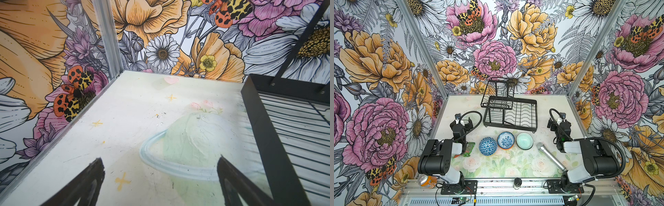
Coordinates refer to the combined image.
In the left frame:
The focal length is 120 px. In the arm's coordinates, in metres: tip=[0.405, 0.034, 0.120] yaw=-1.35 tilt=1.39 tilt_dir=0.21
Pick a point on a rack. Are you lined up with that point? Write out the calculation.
Rack: at (264, 128)
Where the gripper would land if lowered vertically: (159, 205)
Error right in the image ≈ 0.174 m
Error up in the image ≈ 0.079 m
Image right, in the arm's axes = (cos(yaw), sin(yaw)) = (cos(-1.35), sin(-1.35)) = (0.219, -0.976)
Image up, in the arm's axes = (-sin(yaw), cos(yaw)) = (0.976, 0.219)
Move = error right * image right + error up * image up = 0.174 * (0.219, -0.976) + 0.079 * (0.976, 0.219) = (0.115, -0.153) m
Goal = tip + move = (0.405, 0.034) + (0.115, -0.153) = (0.520, -0.119) m
Distance to move = sqrt(0.115^2 + (-0.153)^2) = 0.191 m
Lined up (within 0.02 m)? 0.191 >= 0.02, so no
